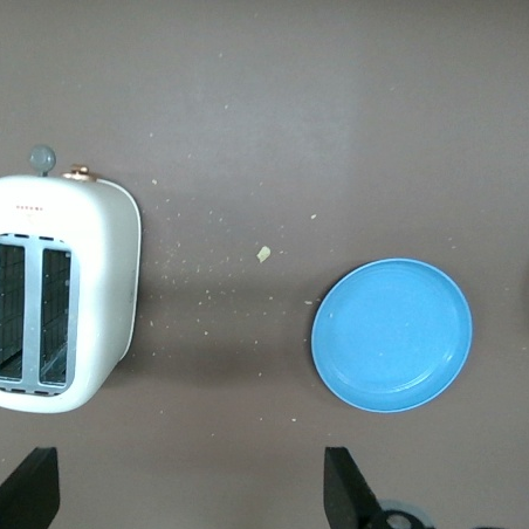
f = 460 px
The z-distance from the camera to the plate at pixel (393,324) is 57.3 cm.
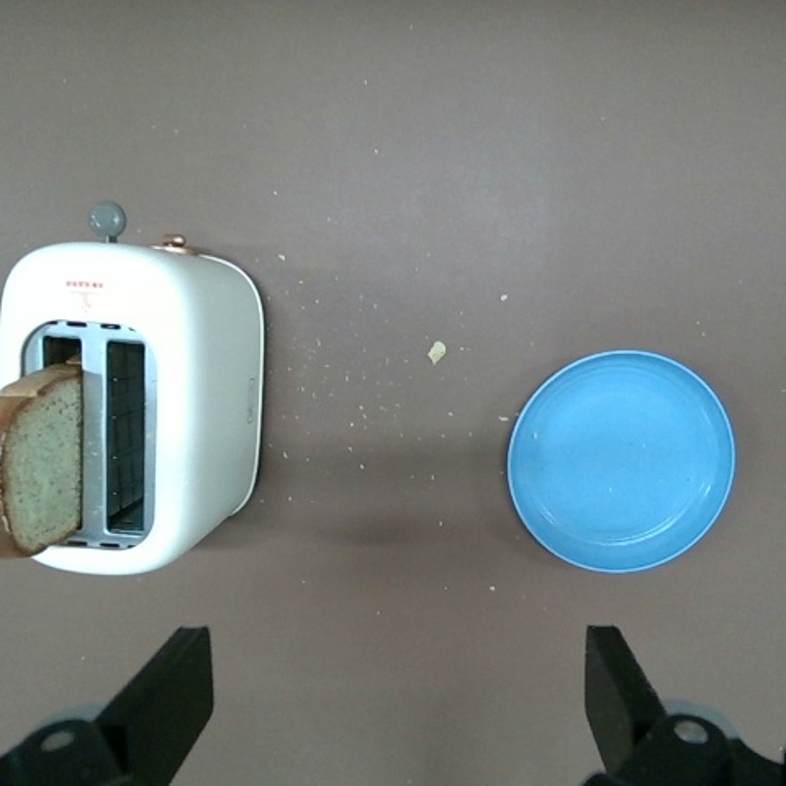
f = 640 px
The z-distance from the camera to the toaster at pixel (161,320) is 40.1 cm.
